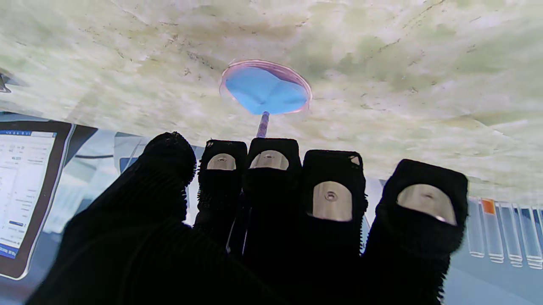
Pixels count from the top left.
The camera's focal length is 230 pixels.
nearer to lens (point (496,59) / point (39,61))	point (496,59)
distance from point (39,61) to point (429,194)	0.363 m
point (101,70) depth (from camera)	0.237 m
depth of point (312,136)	0.279 m
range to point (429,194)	0.066 m
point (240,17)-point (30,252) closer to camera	point (240,17)
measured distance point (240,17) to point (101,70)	0.180 m
